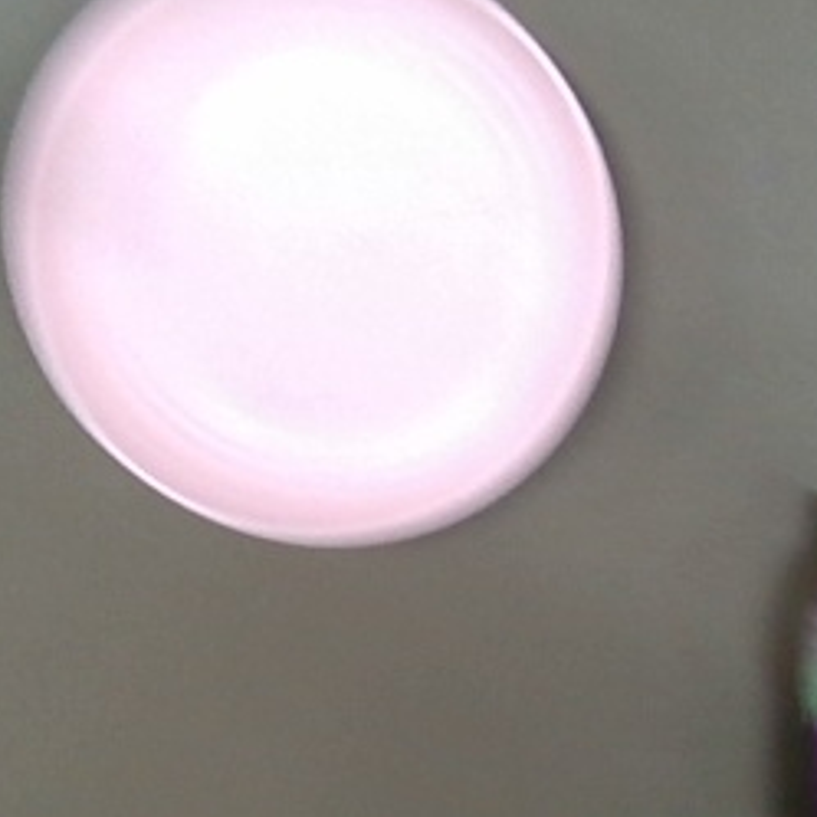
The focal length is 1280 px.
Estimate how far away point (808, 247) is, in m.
0.439
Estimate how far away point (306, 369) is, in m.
0.444
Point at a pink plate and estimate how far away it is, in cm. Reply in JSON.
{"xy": [310, 231], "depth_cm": 43.2}
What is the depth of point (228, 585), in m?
0.475
